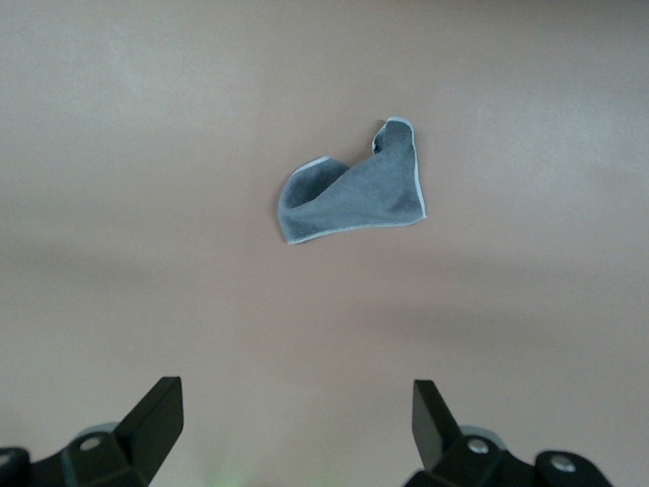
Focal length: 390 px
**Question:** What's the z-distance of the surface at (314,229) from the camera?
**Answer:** Depth: 55.7 centimeters.

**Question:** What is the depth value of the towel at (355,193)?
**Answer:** I'd say 50.1 centimeters.

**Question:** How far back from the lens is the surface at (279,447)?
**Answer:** It's roughly 64.6 centimeters from the lens.

